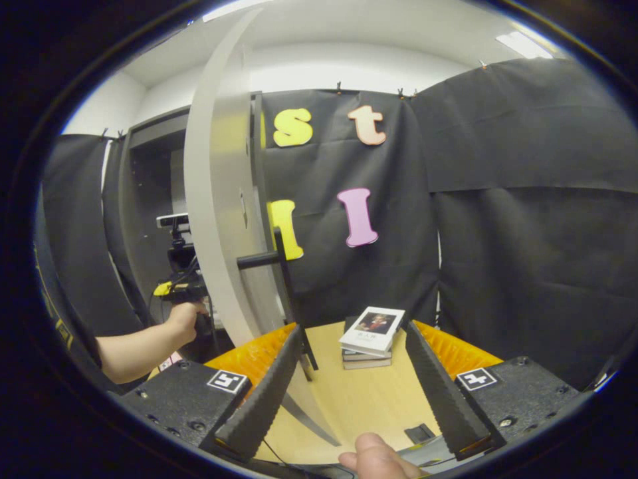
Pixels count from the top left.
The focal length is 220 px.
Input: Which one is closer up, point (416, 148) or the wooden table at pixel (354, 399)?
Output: The wooden table at pixel (354, 399) is in front.
